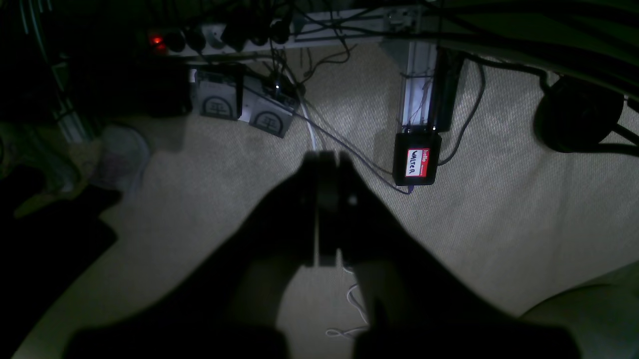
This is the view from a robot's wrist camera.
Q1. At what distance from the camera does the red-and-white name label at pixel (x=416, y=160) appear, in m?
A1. 0.68 m from the camera.

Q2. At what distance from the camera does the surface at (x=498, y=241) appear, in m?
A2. 0.88 m from the camera.

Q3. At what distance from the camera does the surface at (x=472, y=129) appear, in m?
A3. 0.71 m from the camera.

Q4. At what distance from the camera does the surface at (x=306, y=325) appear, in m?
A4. 1.01 m from the camera.

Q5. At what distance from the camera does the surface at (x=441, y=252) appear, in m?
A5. 0.92 m from the camera.

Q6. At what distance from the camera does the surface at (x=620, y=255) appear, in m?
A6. 0.87 m from the camera.

